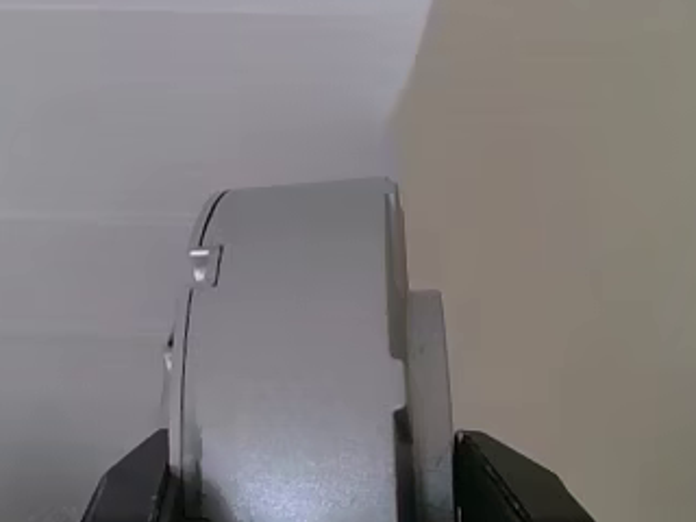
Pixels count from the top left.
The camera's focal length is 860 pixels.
**what is distance of the spot at pixel column 366, row 399 to the camera
Answer in a sentence.**
The spot at pixel column 366, row 399 sits 8.6 cm from the camera.

**What's the depth of the spot at pixel column 318, row 196 in this frame? Answer in a sentence.**
Looking through the camera, the spot at pixel column 318, row 196 is about 10.2 cm away.

**How far is it from the spot at pixel column 366, row 399 over to the spot at pixel column 344, row 383? Answer in a sentence.**
The direct distance between the spot at pixel column 366, row 399 and the spot at pixel column 344, row 383 works out to 0.3 cm.

**Tell me the distance between the camera and the spot at pixel column 446, row 501. Answer in a sentence.**
In camera coordinates, the spot at pixel column 446, row 501 has a depth of 9.0 cm.

**For this image, determine the depth of the spot at pixel column 555, row 496. Answer in a sentence.**
The spot at pixel column 555, row 496 is at a depth of 8.0 cm.

**Checking: how far is the spot at pixel column 344, row 383 from my camera right now? Answer in a sentence.**
The distance between the lens and the spot at pixel column 344, row 383 is 8.7 cm.

